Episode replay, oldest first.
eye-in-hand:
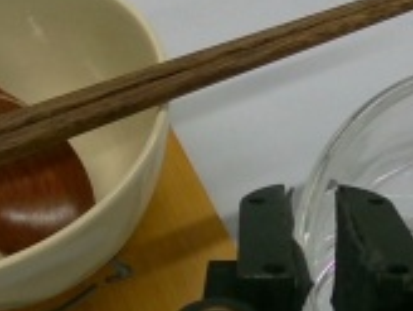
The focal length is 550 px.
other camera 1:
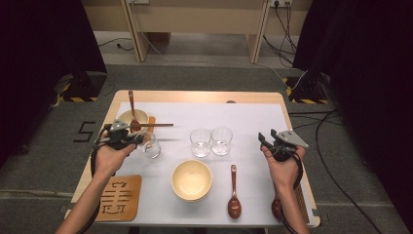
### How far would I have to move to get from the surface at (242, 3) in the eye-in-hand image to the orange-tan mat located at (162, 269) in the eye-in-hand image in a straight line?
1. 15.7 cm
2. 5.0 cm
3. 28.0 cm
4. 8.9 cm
1.

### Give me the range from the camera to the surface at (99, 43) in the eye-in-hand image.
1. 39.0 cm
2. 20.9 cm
2.

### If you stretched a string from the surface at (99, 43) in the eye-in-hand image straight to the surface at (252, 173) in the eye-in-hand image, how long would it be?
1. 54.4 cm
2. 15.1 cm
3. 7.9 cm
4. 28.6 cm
3.

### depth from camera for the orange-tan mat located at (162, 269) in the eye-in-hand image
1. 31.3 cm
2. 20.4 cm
2.

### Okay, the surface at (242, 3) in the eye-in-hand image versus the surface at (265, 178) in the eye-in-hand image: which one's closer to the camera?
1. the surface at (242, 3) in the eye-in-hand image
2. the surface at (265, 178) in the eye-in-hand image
2.

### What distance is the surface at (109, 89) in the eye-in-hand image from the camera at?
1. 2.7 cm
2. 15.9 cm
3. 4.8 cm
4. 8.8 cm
2.

